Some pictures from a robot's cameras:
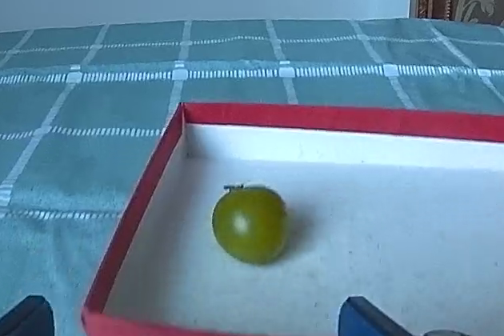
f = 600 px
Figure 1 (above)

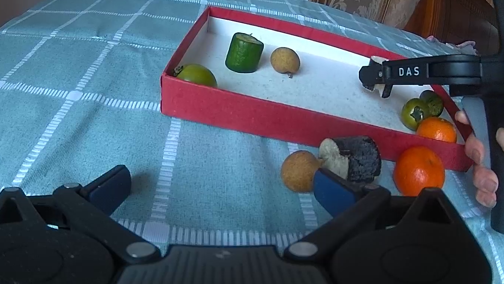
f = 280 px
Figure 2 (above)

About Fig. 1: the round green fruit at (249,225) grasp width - 0.03 m.
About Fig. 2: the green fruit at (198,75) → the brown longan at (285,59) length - 0.11 m.
